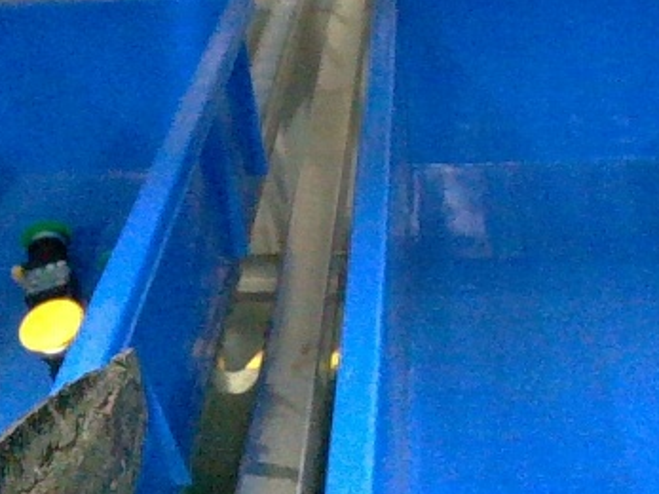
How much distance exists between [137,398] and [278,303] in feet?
1.451

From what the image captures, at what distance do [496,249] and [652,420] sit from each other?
0.183 m

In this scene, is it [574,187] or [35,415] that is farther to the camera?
[574,187]

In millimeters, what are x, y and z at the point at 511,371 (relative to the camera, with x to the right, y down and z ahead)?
(122, 83, 501)

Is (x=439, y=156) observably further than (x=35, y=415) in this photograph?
Yes

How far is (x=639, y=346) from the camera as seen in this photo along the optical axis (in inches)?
20.05

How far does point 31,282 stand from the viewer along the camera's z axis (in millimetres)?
567

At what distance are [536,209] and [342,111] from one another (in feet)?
0.716

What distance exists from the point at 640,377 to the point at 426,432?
15.0cm

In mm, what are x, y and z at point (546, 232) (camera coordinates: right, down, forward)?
(176, -12, 604)

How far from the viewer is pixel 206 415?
0.486 m

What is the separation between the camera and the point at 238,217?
1.875ft

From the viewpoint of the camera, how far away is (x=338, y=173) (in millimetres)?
658

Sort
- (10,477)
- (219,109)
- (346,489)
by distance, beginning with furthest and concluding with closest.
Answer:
(219,109) → (346,489) → (10,477)

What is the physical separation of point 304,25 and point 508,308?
0.540 metres

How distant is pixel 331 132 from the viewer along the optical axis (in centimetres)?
70.6

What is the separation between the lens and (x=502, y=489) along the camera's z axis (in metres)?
0.437

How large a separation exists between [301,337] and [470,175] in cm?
24.1

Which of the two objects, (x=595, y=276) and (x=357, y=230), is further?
(x=595, y=276)

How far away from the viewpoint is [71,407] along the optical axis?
8.9cm

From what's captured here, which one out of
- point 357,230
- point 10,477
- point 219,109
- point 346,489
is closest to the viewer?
point 10,477

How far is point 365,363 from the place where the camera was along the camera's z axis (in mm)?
308

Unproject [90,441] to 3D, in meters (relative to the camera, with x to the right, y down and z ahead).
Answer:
(-0.027, 0.022, 0.088)
